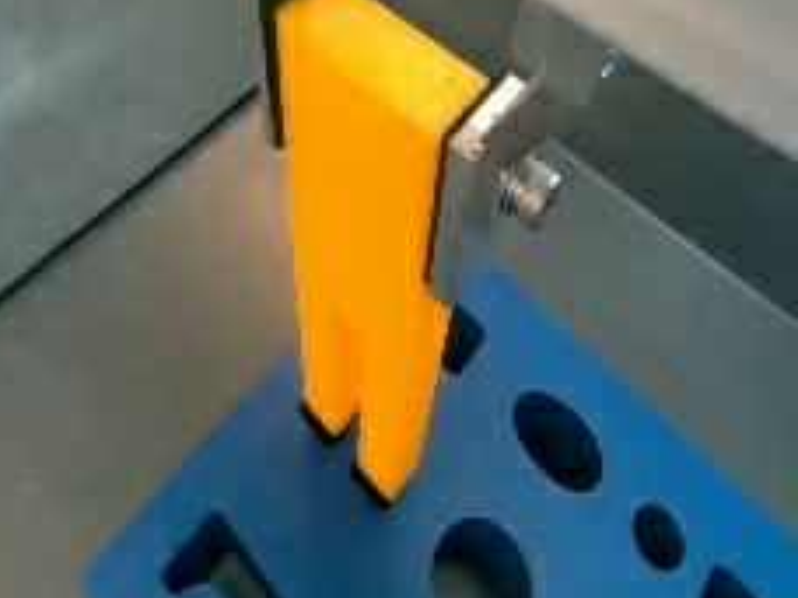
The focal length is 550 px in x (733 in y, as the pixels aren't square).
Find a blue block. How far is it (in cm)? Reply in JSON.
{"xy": [614, 564], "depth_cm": 23.3}
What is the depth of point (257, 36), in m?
0.13
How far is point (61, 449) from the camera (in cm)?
29.9
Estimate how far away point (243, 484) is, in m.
0.24
